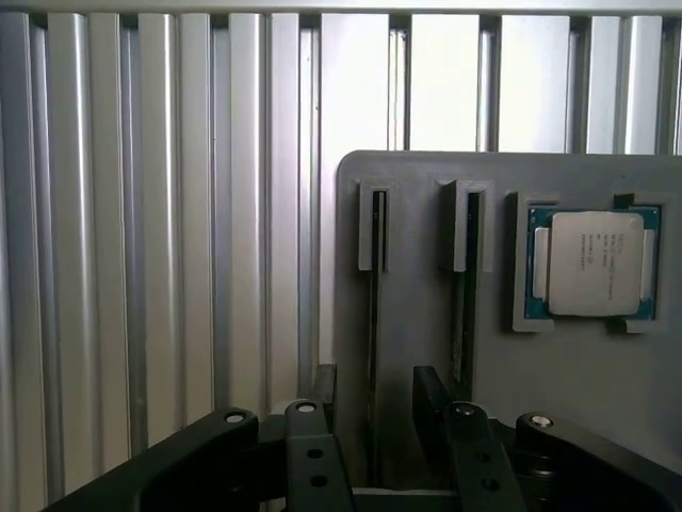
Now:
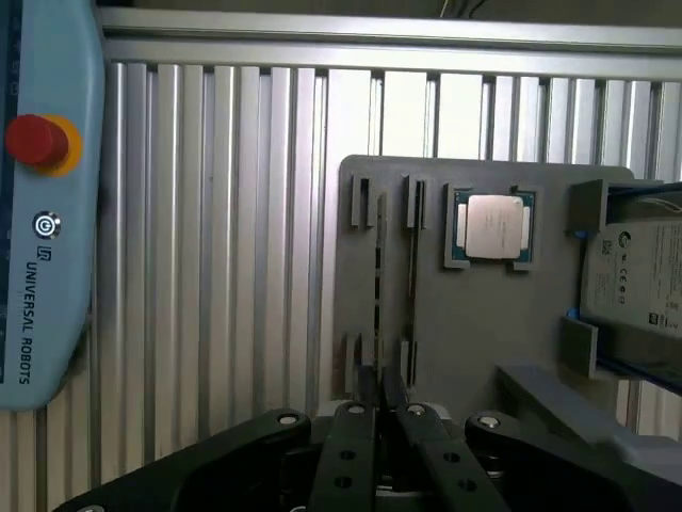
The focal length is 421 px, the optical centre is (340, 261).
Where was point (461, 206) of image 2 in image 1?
[541, 231]
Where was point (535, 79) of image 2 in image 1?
[656, 19]
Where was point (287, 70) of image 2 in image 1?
[254, 18]
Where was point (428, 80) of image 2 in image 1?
[481, 29]
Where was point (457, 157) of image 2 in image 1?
[530, 150]
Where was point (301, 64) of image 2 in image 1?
[276, 7]
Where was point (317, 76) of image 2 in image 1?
[303, 26]
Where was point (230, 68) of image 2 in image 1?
[164, 17]
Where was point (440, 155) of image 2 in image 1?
[500, 146]
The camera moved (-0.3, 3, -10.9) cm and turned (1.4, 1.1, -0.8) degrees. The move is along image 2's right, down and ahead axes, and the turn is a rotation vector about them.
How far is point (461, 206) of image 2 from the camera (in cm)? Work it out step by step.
In image 1: (541, 231)
Lens distortion: small
Without the rotation = (541, 231) rotated by (-1.4, -1.1, 0.8) degrees = (531, 244)
Disparity in x = 531 - 461 = 70 px
Pixels from centre = 531 - 340 = 191 px
Depth = (focal length · move right - pixels from centre · move ahead) / disparity = (421 · (-0.3) - 191 · (-10.9)) / 70 = (-126.3 - (-2081.9)) / 70 = 1955.6 / 70 = 27.9 cm
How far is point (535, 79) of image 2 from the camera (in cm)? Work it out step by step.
In image 1: (656, 19)
Lens distortion: small
Without the rotation = (656, 19) rotated by (-1.4, -1.1, 0.8) degrees = (643, 40)
Disparity in x = 643 - 535 = 108 px
Pixels from centre = 643 - 340 = 303 px
Depth = (focal length · move right - pixels from centre · move ahead) / disparity = (421 · (-0.3) - 303 · (-10.9)) / 108 = (-126.3 - (-3302.7)) / 108 = 3176.4 / 108 = 29.4 cm
